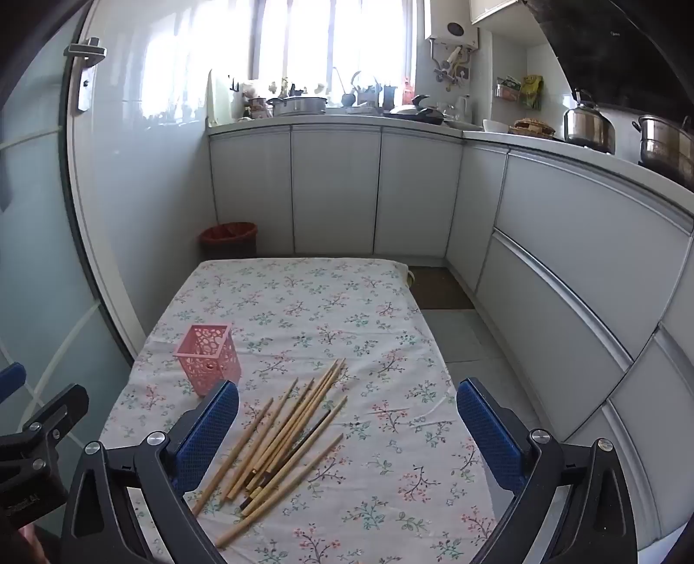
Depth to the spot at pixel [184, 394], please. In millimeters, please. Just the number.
372

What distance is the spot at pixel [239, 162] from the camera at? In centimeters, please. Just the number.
103.1

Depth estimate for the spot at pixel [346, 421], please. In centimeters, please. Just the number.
36.2

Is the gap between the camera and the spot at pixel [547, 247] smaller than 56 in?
yes

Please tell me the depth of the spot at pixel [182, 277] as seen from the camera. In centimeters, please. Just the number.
89.7

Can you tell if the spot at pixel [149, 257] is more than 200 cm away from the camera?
no

